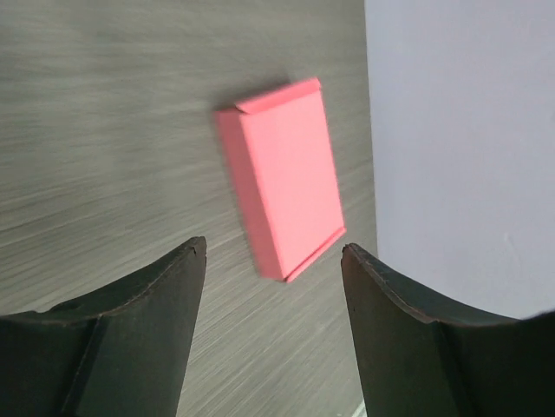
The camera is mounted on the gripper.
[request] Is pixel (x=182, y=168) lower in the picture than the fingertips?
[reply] no
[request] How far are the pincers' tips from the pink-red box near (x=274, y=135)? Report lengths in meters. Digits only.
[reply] 0.105
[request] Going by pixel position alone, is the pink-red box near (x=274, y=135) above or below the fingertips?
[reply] above
